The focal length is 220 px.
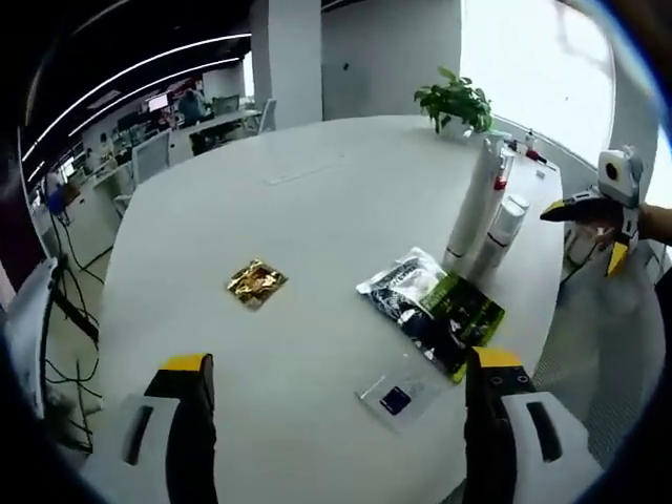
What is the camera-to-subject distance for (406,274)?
0.897 ft

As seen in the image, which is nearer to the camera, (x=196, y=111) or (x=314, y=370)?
(x=314, y=370)

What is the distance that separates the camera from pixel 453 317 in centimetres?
22.3

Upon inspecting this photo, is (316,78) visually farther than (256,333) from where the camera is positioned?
Yes

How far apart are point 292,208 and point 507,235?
34.4cm

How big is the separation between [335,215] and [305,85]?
2889mm

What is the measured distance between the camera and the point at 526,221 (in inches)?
14.77

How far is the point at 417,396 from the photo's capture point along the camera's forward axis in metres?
0.167

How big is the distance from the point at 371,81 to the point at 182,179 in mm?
2985

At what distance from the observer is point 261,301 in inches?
9.88

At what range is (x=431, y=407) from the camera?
0.157m

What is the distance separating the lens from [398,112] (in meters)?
2.436

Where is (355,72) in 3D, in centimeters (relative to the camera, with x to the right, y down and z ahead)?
(22.4, -264.8, 249.4)

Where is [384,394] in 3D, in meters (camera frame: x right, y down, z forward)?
(0.041, 0.131, 0.172)

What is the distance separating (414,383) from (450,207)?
0.342m

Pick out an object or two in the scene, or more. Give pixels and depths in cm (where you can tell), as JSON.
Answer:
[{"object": "small clear sachet", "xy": [400, 394]}, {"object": "potted plant", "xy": [456, 103], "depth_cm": 70.5}, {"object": "white table", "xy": [315, 210], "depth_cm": 38.8}, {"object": "bottles", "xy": [485, 216], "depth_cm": 21.5}, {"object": "green-and-black pouch", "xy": [434, 308], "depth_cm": 23.4}, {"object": "gold packet", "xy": [255, 282], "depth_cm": 27.1}]

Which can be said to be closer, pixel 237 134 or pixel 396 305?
pixel 396 305

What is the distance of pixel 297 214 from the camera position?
0.381 meters
